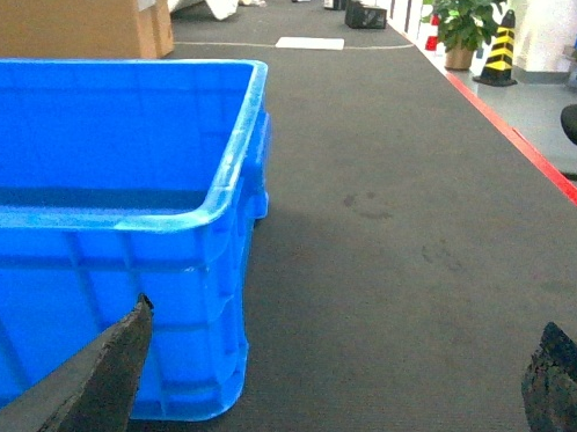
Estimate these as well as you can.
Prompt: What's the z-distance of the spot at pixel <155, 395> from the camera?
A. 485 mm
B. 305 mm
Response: B

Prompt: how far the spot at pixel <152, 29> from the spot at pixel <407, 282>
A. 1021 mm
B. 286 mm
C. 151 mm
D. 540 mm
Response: A

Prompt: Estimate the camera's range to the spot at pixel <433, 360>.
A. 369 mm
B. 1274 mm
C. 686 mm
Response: A

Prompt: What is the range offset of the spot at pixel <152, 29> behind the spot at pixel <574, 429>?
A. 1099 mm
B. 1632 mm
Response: A

